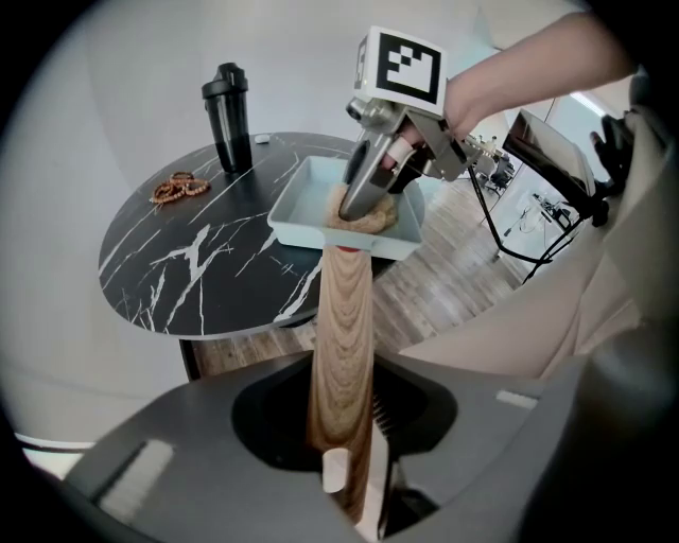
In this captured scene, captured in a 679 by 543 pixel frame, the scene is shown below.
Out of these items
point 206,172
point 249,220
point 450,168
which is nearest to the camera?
point 450,168

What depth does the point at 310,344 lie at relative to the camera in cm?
75.2

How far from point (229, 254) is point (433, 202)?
2.232 m

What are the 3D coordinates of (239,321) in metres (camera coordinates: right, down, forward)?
(-0.089, 0.045, 0.125)

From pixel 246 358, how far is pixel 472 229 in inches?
95.10

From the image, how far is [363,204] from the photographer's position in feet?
0.541

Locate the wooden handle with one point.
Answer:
(342, 351)

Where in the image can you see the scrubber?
(371, 222)

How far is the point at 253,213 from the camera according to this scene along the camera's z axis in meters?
0.206

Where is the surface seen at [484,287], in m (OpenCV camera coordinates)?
(1.233, 0.143, 1.083)

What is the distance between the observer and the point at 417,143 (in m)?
0.113

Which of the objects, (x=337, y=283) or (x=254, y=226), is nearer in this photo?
(x=337, y=283)

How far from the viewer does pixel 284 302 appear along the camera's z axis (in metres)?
0.142

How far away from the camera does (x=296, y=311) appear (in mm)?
139

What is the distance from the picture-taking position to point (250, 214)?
0.204 m

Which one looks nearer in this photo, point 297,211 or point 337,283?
point 337,283

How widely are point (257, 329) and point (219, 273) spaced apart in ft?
0.256

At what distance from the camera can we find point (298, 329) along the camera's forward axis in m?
0.790

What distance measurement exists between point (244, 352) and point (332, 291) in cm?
82.9
